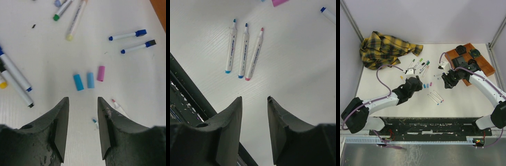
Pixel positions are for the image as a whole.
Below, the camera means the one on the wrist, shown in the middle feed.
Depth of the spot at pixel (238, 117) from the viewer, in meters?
~0.112 meters
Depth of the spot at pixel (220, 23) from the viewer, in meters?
~0.277 meters
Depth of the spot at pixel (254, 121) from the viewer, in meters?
~0.327 meters
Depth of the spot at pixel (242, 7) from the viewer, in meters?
~0.260 meters
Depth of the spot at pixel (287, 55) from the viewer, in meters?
~0.269 meters
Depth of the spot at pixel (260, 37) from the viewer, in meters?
~0.267 meters
